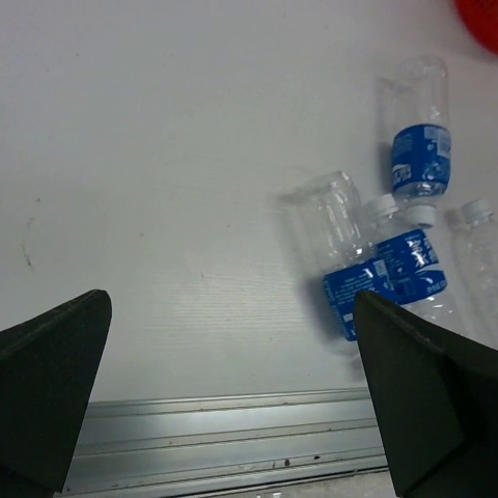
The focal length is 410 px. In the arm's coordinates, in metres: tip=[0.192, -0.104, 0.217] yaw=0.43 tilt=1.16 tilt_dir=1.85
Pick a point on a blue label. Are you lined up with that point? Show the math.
Blue label: pixel (408, 254)
Where the gripper would land, going straight down: (156, 334)
Offset right in the image: about 0.236 m
Offset up in the image: about 0.078 m
Image right, in the arm's axes = (cos(yaw), sin(yaw)) = (cos(0.43), sin(0.43)) = (0.909, 0.417)
Image up, in the arm's axes = (-sin(yaw), cos(yaw)) = (-0.417, 0.909)
Move = offset right * image right + offset up * image up = 0.236 * (0.909, 0.417) + 0.078 * (-0.417, 0.909) = (0.182, 0.169) m
Target = tip + move = (0.192, -0.104) + (0.182, 0.169) = (0.374, 0.065) m
Distance to move = sqrt(0.182^2 + 0.169^2) = 0.248 m
Lined up (within 0.02 m)? 0.248 >= 0.02, so no
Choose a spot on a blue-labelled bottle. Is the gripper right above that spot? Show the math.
Blue-labelled bottle: pixel (330, 210)
Where the gripper would land, going straight down: (156, 334)
Offset right in the image: about 0.180 m
Offset up in the image: about 0.135 m
Image right, in the arm's axes = (cos(yaw), sin(yaw)) = (cos(0.43), sin(0.43)) = (0.909, 0.417)
Image up, in the arm's axes = (-sin(yaw), cos(yaw)) = (-0.417, 0.909)
Move = offset right * image right + offset up * image up = 0.180 * (0.909, 0.417) + 0.135 * (-0.417, 0.909) = (0.107, 0.198) m
Target = tip + move = (0.192, -0.104) + (0.107, 0.198) = (0.299, 0.094) m
Distance to move = sqrt(0.107^2 + 0.198^2) = 0.225 m
Lined up (within 0.02 m)? 0.225 >= 0.02, so no
